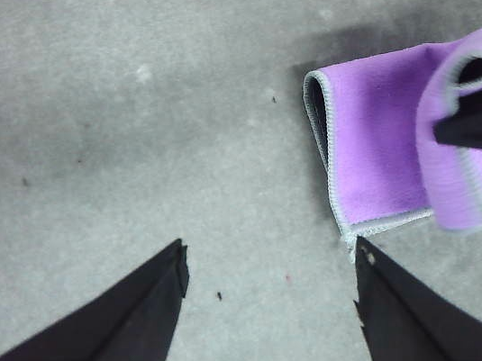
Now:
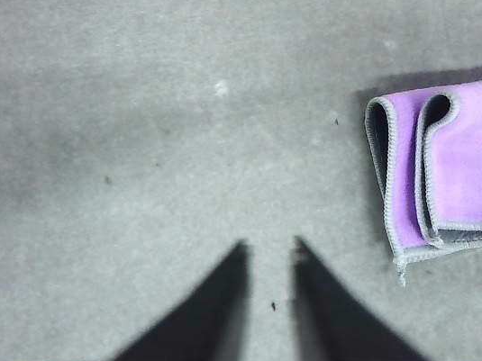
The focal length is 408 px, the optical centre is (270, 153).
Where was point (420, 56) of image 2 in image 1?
[358, 23]
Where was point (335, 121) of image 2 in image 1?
[272, 99]
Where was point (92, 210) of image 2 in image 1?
[11, 215]
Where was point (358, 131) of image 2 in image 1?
[297, 108]
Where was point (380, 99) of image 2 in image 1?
[315, 72]
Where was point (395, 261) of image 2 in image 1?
[342, 239]
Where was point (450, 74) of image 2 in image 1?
[392, 40]
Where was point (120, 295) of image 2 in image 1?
[51, 301]
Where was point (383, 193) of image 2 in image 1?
[326, 170]
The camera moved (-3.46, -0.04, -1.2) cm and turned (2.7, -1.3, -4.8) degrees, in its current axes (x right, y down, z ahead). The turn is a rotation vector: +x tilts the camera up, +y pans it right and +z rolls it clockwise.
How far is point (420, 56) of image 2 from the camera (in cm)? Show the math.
Match in image 1: (358, 23)
Lens distortion: small
Without the rotation = (358, 23) rotated by (-2.7, 1.3, 4.8) degrees = (376, 51)
Disparity in x = 376 - 420 = -44 px
Pixels from centre = 376 - 270 = 106 px
Depth = (focal length * move right - pixels from centre * move ahead) / disparity = (408 * (-3.46) - 106 * (-1.2)) / (-44) = (-1411.68 - (-127.2)) / (-44) = -1284.48 / (-44) = 29.2 cm
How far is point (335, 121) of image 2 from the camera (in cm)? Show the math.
Match in image 1: (272, 99)
Lens distortion: small
Without the rotation = (272, 99) rotated by (-2.7, 1.3, 4.8) degrees = (285, 119)
Disparity in x = 285 - 335 = -50 px
Pixels from centre = 285 - 270 = 15 px
Depth = (focal length * move right - pixels from centre * move ahead) / disparity = (408 * (-3.46) - 15 * (-1.2)) / (-50) = (-1411.68 - (-18)) / (-50) = -1393.68 / (-50) = 27.9 cm
